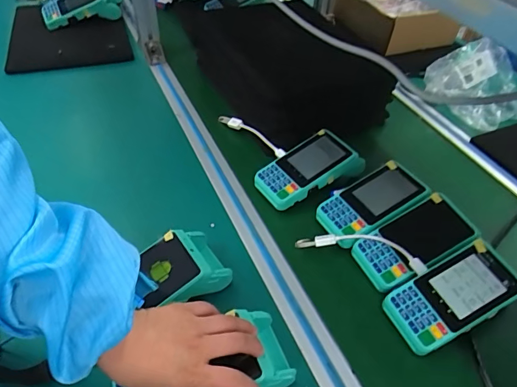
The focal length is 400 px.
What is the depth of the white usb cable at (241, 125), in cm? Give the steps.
Edges: (222, 115), (285, 155)
Physical size ≈ 12.8 cm
Apparent size = √((285 - 222)² + (155 - 115)²) = 75 px
Depth = focal length · physical size / apparent size = 400 · 12.8 / 75 = 68.3 cm
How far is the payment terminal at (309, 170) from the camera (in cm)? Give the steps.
Edges: (267, 200), (349, 146)
Physical size ≈ 15.3 cm
Apparent size = √((349 - 267)² + (200 - 146)²) = 98 px
Depth = focal length · physical size / apparent size = 400 · 15.3 / 98 = 62.4 cm
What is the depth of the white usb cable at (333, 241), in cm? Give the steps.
Edges: (296, 240), (427, 270)
Physical size ≈ 17.7 cm
Apparent size = √((427 - 296)² + (270 - 240)²) = 134 px
Depth = focal length · physical size / apparent size = 400 · 17.7 / 134 = 52.8 cm
